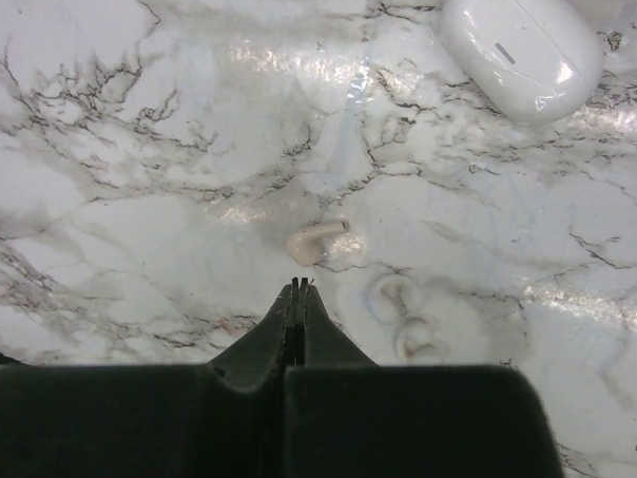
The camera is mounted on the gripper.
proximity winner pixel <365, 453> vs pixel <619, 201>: pixel <365, 453>
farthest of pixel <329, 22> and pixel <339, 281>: pixel <339, 281>
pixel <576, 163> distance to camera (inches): 6.9
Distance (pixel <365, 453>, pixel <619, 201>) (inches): 7.6
